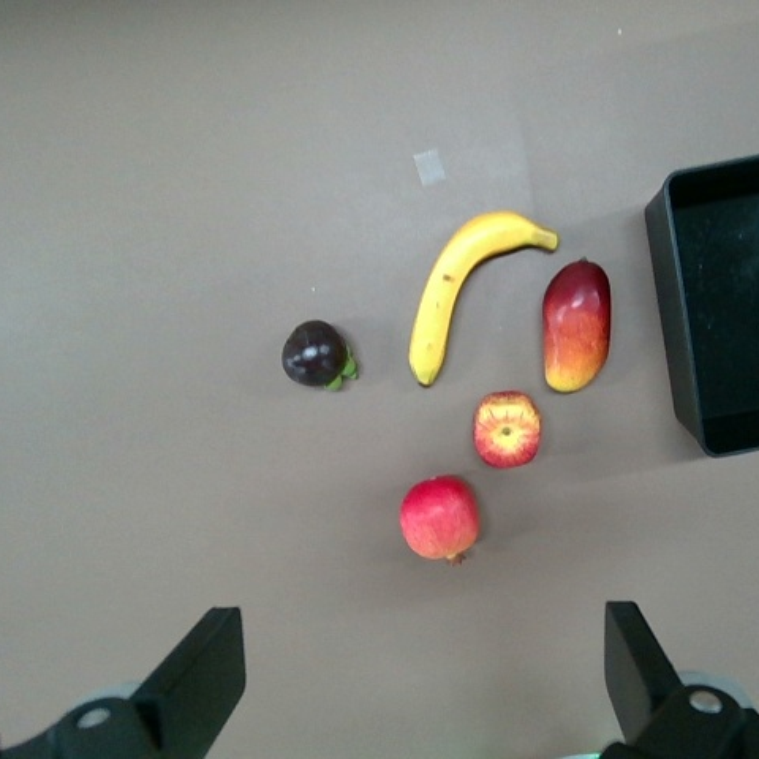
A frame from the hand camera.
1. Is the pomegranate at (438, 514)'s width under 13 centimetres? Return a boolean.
True
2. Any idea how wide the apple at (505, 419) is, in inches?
Approximately 2.4 inches.
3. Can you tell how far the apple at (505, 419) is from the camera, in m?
Approximately 0.562 metres.
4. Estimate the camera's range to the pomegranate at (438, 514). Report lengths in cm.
Approximately 56.4 centimetres.
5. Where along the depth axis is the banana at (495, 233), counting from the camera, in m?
Approximately 0.558 metres.
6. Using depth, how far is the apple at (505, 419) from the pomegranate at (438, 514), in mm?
Approximately 107 millimetres.
